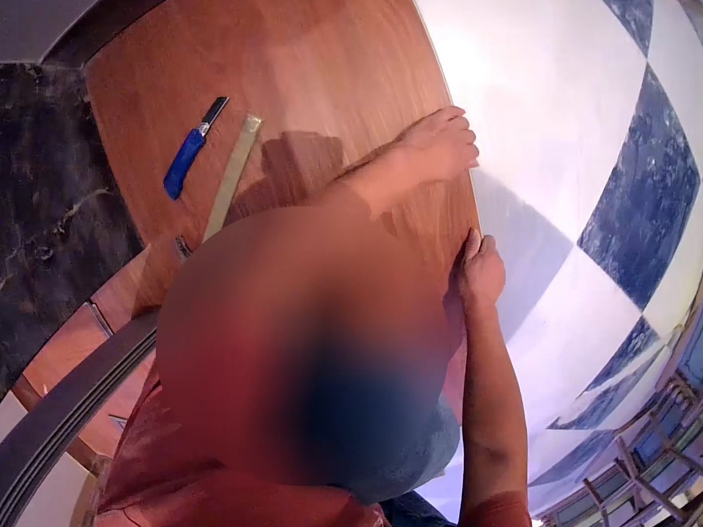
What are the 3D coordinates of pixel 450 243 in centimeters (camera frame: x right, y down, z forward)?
(17.1, -3.6, 50.9)

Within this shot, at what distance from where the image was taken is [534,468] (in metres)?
1.110

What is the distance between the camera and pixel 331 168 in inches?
18.74

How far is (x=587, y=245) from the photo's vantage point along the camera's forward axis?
572mm

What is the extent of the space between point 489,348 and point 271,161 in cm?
44.8

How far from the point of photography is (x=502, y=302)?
64.0 cm

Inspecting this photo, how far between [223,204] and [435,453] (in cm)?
45.3

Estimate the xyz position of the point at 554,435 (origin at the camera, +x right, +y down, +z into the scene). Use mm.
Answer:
(950, 801, 1013)

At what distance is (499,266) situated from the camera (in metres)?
0.477

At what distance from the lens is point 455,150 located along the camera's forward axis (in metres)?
0.381

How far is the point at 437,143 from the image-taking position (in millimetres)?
376

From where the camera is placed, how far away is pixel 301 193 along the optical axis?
48.7cm

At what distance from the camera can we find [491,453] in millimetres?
305

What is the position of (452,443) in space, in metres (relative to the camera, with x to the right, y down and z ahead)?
(0.085, 0.151, 0.213)
